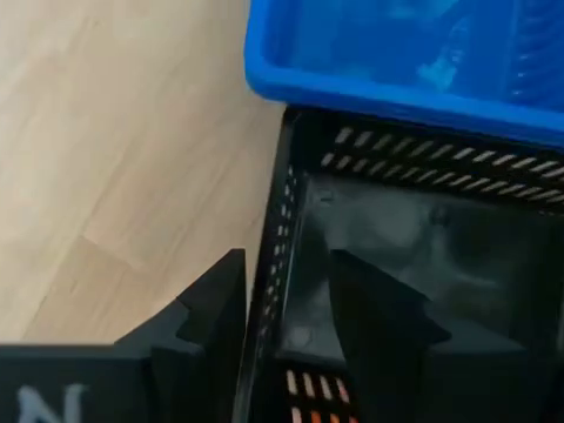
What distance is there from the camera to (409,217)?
178 millimetres

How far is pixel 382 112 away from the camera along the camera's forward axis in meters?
0.098

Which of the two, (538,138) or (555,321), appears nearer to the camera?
(538,138)

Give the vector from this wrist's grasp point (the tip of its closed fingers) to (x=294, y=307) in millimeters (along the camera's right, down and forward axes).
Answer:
(6, 25, 63)

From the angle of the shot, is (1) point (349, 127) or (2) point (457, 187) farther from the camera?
(2) point (457, 187)

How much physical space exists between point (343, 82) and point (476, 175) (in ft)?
0.269

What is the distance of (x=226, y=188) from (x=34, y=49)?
0.116 metres

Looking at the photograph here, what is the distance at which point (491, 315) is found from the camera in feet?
0.594

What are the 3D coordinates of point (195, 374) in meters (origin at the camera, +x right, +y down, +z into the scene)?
(-0.013, 0.024, 0.054)

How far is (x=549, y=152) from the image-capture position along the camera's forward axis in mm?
117

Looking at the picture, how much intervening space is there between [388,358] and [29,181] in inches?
7.02

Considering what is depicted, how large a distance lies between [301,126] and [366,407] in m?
0.076

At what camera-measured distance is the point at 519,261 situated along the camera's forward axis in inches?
7.21

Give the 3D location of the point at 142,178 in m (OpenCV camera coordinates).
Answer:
(-0.067, -0.016, 0.175)

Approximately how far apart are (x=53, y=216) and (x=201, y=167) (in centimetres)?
7.6

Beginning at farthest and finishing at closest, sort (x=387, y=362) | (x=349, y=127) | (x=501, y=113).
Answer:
1. (x=349, y=127)
2. (x=501, y=113)
3. (x=387, y=362)

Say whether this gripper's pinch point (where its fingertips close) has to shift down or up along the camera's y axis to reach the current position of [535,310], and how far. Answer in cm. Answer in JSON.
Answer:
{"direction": "down", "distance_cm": 2.7}

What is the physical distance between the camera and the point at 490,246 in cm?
18.2

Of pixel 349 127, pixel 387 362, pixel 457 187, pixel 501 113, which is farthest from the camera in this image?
pixel 457 187

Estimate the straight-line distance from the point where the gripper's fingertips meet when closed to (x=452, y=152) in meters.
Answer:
0.069

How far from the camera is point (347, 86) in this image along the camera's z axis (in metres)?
0.091

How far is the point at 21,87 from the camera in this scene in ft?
0.559

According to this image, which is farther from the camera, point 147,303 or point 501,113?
point 147,303

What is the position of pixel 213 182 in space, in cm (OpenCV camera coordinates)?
(-3.3, -1.4, 17.7)

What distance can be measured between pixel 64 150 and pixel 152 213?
0.173ft

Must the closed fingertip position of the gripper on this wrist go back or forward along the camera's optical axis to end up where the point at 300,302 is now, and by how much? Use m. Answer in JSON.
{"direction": "forward", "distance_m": 0.064}

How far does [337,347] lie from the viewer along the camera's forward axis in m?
0.174
